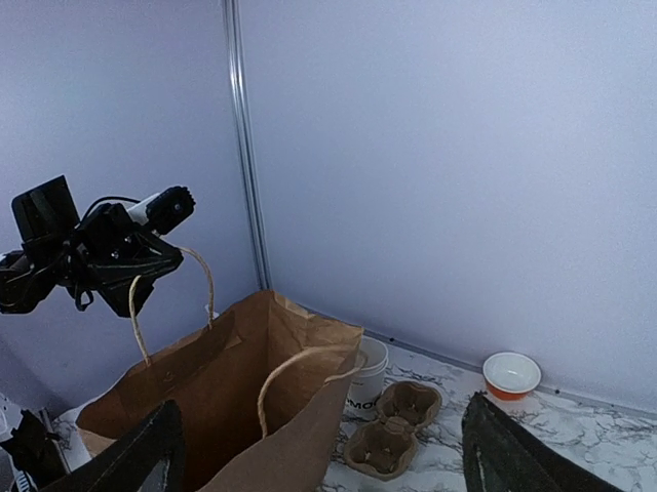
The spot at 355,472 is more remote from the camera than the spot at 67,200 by 17 cm.
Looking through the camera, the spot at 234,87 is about 89 cm away.
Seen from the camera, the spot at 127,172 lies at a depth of 72 cm.
